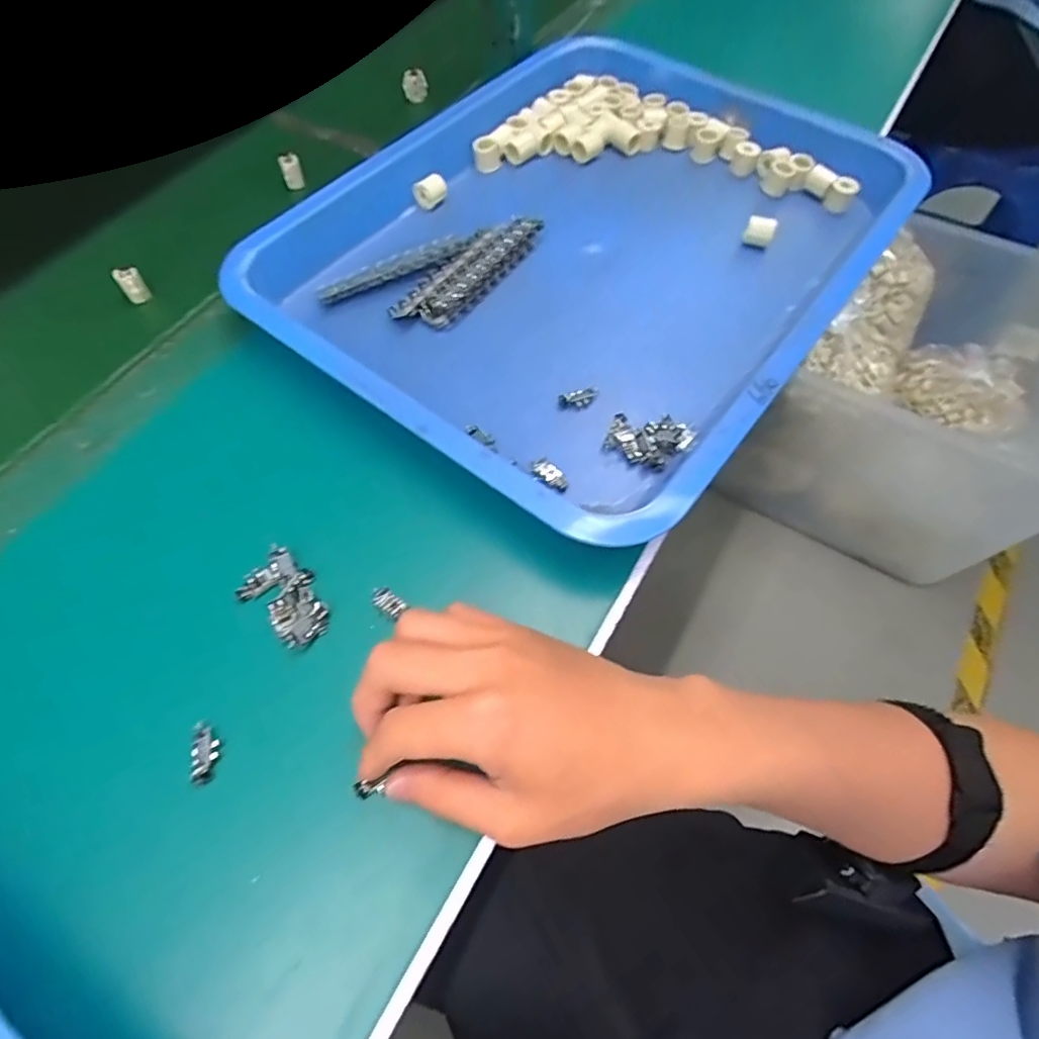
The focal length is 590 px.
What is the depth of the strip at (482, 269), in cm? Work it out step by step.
Opposite edges: (424, 323), (543, 223)
Physical span ≈ 11.0 cm
Apparent span = √((543 − 424)² + (323 − 223)²) = 155 px
Depth = focal length × physical span / apparent span = 590 × 11.0 / 155 = 41.9 cm
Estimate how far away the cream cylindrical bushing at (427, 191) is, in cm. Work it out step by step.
Opposite edges: (415, 201), (446, 182)
Physical span ≈ 2.9 cm
Apparent span = √((446 − 415)² + (201 − 182)²) = 36 px
Depth = focal length × physical span / apparent span = 590 × 2.9 / 36 = 47.5 cm
